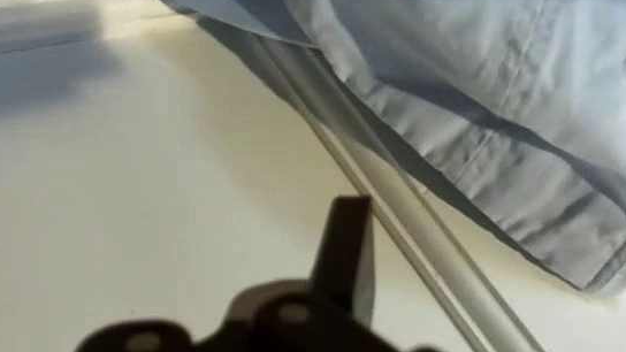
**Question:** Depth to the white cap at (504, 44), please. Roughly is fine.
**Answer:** 26 centimetres

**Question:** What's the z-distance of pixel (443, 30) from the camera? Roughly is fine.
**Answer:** 26 centimetres

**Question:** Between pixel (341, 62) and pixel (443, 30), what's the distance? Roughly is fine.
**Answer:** 6 centimetres

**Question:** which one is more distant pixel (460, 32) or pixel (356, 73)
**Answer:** pixel (356, 73)

